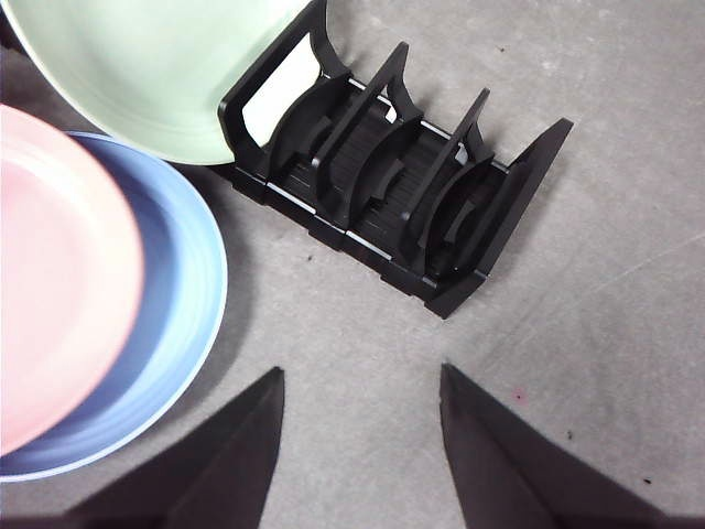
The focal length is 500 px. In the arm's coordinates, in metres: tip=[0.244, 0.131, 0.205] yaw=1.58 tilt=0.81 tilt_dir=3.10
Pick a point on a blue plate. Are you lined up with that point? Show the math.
Blue plate: pixel (167, 347)
Spot straight below the gripper: (341, 447)
Error right in the picture ~ -0.103 m
Error up in the picture ~ 0.052 m
Picture right, in the arm's axes = (cos(yaw), sin(yaw)) = (cos(1.58), sin(1.58)) = (-0.009, 1.000)
Picture up, in the arm's axes = (-sin(yaw), cos(yaw)) = (-1.000, -0.009)
Move = error right * picture right + error up * picture up = -0.103 * (-0.009, 1.000) + 0.052 * (-1.000, -0.009) = (-0.051, -0.103) m
Target = tip + move = (0.244, 0.131) + (-0.051, -0.103) = (0.193, 0.028) m
Length of the move = sqrt((-0.051)**2 + (-0.103)**2) = 0.115 m
Lined up (within 0.02 m)? 0.115 >= 0.02, so no
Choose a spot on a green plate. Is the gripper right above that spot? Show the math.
Green plate: pixel (148, 68)
Spot straight below the gripper: (341, 447)
Error right in the picture ~ -0.120 m
Error up in the picture ~ 0.199 m
Picture right, in the arm's axes = (cos(yaw), sin(yaw)) = (cos(1.58), sin(1.58)) = (-0.009, 1.000)
Picture up, in the arm's axes = (-sin(yaw), cos(yaw)) = (-1.000, -0.009)
Move = error right * picture right + error up * picture up = -0.120 * (-0.009, 1.000) + 0.199 * (-1.000, -0.009) = (-0.198, -0.122) m
Target = tip + move = (0.244, 0.131) + (-0.198, -0.122) = (0.046, 0.009) m
Length of the move = sqrt((-0.198)**2 + (-0.122)**2) = 0.233 m
Lined up (within 0.02 m)? 0.233 >= 0.02, so no
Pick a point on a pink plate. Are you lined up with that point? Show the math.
Pink plate: pixel (72, 245)
Spot straight below the gripper: (341, 447)
Error right in the picture ~ -0.172 m
Error up in the picture ~ 0.116 m
Picture right, in the arm's axes = (cos(yaw), sin(yaw)) = (cos(1.58), sin(1.58)) = (-0.009, 1.000)
Picture up, in the arm's axes = (-sin(yaw), cos(yaw)) = (-1.000, -0.009)
Move = error right * picture right + error up * picture up = -0.172 * (-0.009, 1.000) + 0.116 * (-1.000, -0.009) = (-0.114, -0.173) m
Target = tip + move = (0.244, 0.131) + (-0.114, -0.173) = (0.130, -0.042) m
Length of the move = sqrt((-0.114)**2 + (-0.173)**2) = 0.207 m
Lined up (within 0.02 m)? 0.207 >= 0.02, so no
